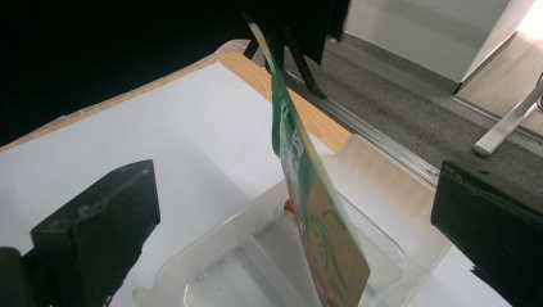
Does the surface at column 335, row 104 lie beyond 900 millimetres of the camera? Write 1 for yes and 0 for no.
1
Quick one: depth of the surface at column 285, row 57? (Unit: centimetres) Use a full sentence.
Measured from the camera, the surface at column 285, row 57 is 168.2 centimetres away.
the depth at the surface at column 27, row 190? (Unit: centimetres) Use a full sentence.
From the lens, the surface at column 27, row 190 is about 34.3 centimetres away.
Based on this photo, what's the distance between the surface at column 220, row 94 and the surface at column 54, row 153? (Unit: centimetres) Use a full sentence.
The direct distance between the surface at column 220, row 94 and the surface at column 54, row 153 works out to 24.9 centimetres.
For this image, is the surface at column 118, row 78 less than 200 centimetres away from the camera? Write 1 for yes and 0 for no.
1
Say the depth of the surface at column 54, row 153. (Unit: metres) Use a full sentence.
In camera coordinates, the surface at column 54, row 153 has a depth of 0.380 metres.
